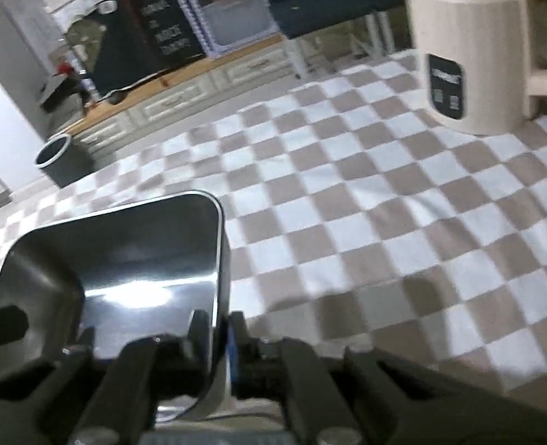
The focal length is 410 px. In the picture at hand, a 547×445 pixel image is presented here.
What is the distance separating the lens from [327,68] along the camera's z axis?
193.5 centimetres

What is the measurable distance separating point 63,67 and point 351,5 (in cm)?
167.9

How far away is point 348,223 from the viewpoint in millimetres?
370

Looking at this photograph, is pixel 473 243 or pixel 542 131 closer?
pixel 473 243

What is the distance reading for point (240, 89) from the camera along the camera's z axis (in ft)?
6.76

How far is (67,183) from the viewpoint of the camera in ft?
6.43

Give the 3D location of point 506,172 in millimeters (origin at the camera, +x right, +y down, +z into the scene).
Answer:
(224, -48, 346)

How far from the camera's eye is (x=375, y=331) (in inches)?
11.57

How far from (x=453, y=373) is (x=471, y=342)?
1.04 inches

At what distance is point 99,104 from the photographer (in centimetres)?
204.4

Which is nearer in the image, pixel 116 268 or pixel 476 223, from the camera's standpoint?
pixel 116 268

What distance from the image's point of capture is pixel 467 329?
27.0 cm

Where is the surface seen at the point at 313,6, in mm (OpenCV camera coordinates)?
(195, -919, 1590)

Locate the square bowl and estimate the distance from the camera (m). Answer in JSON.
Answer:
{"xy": [136, 265], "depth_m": 0.215}

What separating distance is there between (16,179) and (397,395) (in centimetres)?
257.8

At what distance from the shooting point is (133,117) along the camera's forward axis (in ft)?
6.66

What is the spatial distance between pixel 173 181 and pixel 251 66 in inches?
65.71

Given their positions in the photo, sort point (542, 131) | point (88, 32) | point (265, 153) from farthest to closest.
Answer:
point (88, 32)
point (265, 153)
point (542, 131)
